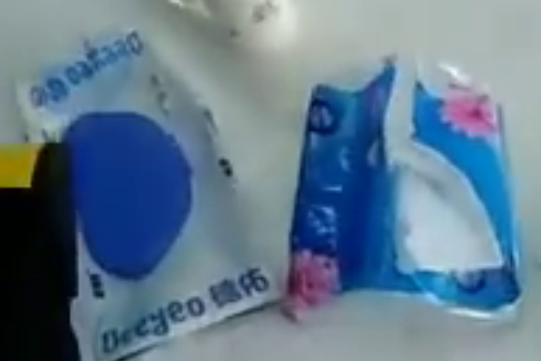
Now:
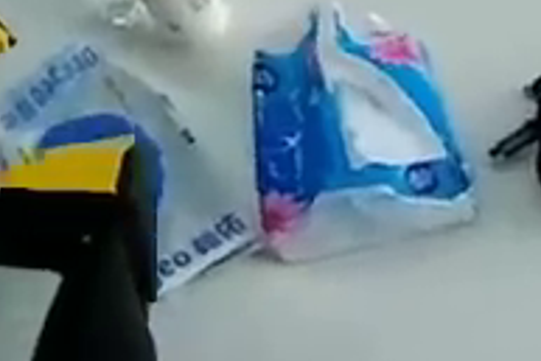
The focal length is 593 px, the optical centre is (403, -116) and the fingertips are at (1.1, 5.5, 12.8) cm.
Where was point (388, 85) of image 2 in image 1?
[455, 175]
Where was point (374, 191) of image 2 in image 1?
[417, 298]
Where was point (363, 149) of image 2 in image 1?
[414, 249]
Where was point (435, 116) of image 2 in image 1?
[498, 207]
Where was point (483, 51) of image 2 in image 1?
out of view
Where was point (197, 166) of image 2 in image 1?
[230, 203]
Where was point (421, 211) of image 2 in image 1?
[463, 319]
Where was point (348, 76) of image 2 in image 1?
[414, 163]
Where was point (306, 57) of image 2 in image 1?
[372, 105]
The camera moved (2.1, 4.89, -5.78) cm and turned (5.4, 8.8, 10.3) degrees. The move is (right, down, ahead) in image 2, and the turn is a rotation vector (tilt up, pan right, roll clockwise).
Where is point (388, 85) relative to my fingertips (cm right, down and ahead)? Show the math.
In image 1: (455, 175)
Lens distortion: too large to triangulate
Depth by eye ≈ 29.7 cm
Right of the camera ≈ -0.8 cm
Down from the camera ≈ 10.5 cm
From the fingertips = (right, down, depth) - fingertips = (-0.8, 10.5, 29.7) - (1.1, 5.5, 12.8) = (-1.9, 5.0, 16.9) cm
Between the fingers? no
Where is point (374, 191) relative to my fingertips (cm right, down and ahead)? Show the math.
In image 1: (417, 298)
Lens distortion: too large to triangulate
Depth by eye ≈ 23.9 cm
Right of the camera ≈ -1.3 cm
Down from the camera ≈ 13.7 cm
From the fingertips = (right, down, depth) - fingertips = (-1.3, 13.7, 23.9) - (1.1, 5.5, 12.8) = (-2.4, 8.2, 11.1) cm
Between the fingers? no
